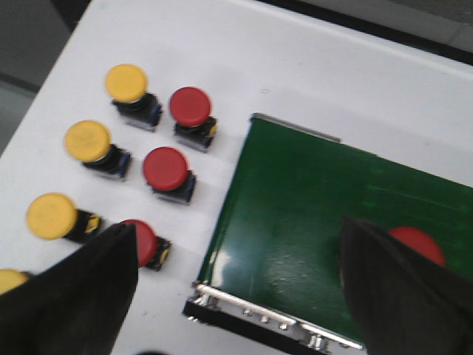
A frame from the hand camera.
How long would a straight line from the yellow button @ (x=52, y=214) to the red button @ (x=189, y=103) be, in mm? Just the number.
141
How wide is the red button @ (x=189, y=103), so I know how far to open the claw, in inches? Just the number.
1.4
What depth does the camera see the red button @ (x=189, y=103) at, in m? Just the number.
0.316
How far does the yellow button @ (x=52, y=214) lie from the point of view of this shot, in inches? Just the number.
11.2
